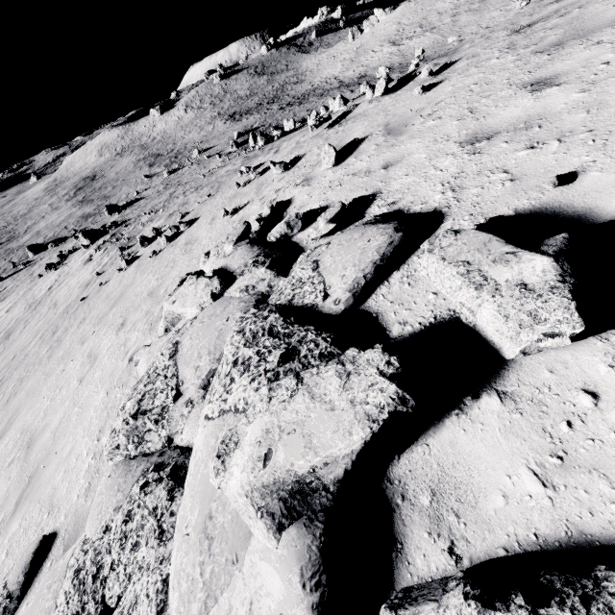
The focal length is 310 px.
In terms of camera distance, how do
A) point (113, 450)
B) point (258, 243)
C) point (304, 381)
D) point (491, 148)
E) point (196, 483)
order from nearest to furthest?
point (304, 381)
point (196, 483)
point (491, 148)
point (113, 450)
point (258, 243)

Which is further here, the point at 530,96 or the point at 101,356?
the point at 101,356

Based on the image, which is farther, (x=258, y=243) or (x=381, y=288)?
(x=258, y=243)

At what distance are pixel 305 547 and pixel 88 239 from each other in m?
30.8

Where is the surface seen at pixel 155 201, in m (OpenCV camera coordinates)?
(-14.67, -10.22, 29.61)

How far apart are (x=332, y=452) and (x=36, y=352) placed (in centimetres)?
1379

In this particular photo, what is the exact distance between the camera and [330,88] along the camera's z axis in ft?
167

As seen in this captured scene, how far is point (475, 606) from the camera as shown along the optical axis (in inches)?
48.9

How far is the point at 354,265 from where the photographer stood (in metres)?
3.32

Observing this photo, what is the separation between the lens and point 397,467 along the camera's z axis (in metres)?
2.06

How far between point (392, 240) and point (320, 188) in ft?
11.1

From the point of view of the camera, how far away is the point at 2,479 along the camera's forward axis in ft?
21.1

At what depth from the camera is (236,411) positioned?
2791 millimetres

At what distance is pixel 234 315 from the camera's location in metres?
3.95

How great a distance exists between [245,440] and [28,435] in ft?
25.5

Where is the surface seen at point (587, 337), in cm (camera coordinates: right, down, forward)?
(171, 18, 188)

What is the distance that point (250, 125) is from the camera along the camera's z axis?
51.8 m

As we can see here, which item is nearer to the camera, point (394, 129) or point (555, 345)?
point (555, 345)

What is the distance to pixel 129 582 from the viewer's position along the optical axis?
2684 millimetres

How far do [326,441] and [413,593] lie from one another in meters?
0.85

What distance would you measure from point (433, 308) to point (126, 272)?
12.8 metres

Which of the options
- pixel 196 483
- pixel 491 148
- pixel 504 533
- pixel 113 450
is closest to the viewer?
pixel 504 533

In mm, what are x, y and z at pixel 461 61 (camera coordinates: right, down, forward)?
(3297, -5270, 6574)
